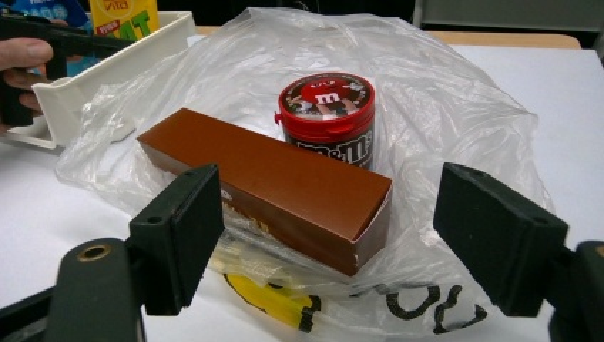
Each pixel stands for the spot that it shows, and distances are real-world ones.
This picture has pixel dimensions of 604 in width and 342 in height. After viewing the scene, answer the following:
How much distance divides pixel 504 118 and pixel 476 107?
0.058ft

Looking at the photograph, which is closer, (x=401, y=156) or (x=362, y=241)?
(x=362, y=241)

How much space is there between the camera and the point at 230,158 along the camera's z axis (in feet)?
0.664

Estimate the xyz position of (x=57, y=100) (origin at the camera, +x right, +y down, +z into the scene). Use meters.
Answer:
(-0.219, -0.063, 0.276)

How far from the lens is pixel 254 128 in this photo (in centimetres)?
31.8

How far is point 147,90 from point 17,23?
137mm

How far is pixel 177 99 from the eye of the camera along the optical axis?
0.296 meters

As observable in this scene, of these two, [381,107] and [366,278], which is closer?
[366,278]

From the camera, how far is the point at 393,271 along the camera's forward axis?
0.539 feet

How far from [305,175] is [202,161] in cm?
7.2

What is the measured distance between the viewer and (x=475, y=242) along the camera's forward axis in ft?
0.274

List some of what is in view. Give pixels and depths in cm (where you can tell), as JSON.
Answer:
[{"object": "long brown box", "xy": [271, 177], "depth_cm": 18.4}, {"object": "crumpled clear plastic bag", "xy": [440, 107]}, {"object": "red candy can", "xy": [328, 118], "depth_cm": 18.6}]

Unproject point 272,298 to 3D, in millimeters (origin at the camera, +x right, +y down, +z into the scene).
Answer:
(-16, 70, 169)

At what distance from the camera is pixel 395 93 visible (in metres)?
0.202

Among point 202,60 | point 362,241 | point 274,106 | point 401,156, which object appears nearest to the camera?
point 362,241

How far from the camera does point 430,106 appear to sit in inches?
7.42

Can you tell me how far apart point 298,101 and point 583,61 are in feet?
1.117

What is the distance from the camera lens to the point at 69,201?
0.904 feet
